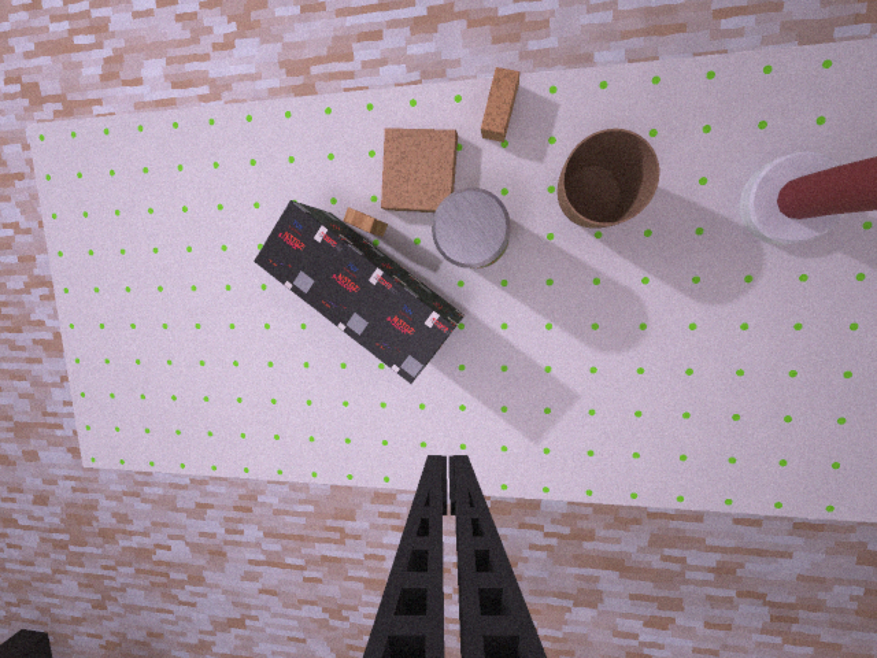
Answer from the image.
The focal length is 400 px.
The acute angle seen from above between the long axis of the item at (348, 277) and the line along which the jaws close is 36 deg.
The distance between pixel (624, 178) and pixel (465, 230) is 19.6 cm.
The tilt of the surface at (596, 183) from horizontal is 0 deg.
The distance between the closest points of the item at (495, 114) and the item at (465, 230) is 7.2 cm.
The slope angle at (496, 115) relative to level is 0 deg.
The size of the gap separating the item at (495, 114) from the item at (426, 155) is 2.8 cm.
